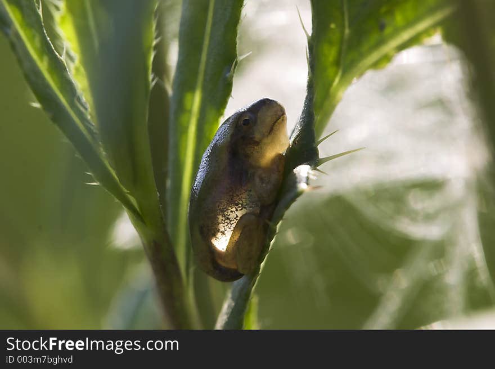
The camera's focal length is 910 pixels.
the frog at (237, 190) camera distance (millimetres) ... 109
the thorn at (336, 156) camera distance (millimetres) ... 90
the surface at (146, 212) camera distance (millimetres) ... 93
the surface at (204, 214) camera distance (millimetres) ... 104
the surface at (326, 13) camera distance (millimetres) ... 96
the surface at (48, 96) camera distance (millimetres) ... 90
